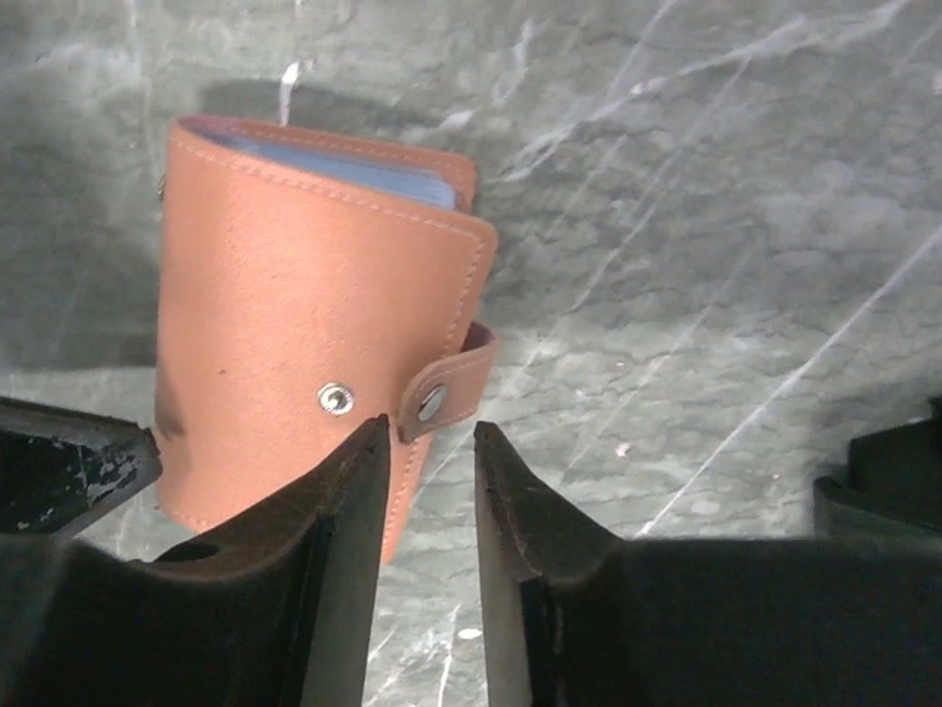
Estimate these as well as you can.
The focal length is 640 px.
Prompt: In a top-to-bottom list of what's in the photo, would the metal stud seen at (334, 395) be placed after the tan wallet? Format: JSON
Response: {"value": "yes"}

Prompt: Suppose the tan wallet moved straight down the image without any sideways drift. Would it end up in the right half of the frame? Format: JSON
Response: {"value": "no"}

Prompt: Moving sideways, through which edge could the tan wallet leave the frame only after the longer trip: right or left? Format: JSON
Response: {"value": "right"}

